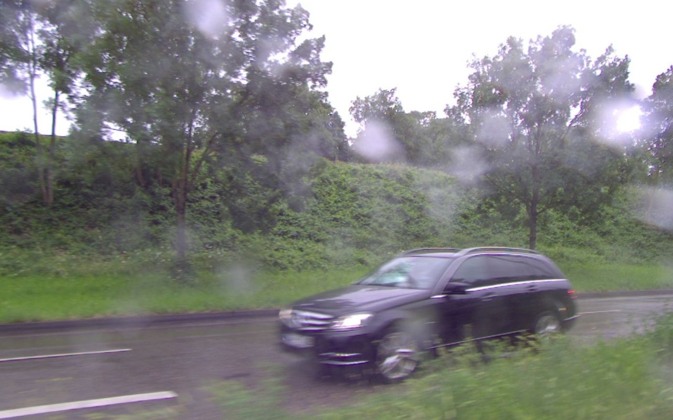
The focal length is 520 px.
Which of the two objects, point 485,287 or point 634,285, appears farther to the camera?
point 634,285

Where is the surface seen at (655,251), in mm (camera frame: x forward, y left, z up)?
(32628, -19273, -2468)

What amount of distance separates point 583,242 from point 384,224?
13.1 meters

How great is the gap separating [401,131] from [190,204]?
38.2m

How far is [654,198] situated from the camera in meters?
42.7

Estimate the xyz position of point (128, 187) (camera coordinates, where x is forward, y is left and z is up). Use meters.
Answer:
(22.26, 9.18, 0.95)

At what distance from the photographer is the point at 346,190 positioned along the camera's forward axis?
2859 cm

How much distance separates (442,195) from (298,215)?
423 inches

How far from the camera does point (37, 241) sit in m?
17.4

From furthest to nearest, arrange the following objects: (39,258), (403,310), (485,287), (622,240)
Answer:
1. (622,240)
2. (39,258)
3. (485,287)
4. (403,310)

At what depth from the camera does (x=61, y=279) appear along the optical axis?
14232 mm

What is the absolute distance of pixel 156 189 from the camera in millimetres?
22580

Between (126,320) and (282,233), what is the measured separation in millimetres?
12906

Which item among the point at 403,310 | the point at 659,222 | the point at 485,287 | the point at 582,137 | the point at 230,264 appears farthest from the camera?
the point at 659,222

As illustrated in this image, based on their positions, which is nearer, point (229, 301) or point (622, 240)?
point (229, 301)

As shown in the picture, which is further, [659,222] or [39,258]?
[659,222]

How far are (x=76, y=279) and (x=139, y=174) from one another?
9689 mm

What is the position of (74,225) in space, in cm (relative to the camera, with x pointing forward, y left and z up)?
(1929, 1009, -56)

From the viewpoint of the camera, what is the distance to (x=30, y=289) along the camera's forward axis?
12500 mm

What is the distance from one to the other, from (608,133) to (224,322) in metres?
15.8

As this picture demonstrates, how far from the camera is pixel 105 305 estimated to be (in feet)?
35.4

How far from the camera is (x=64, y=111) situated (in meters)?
12.1

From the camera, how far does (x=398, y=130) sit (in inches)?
2294
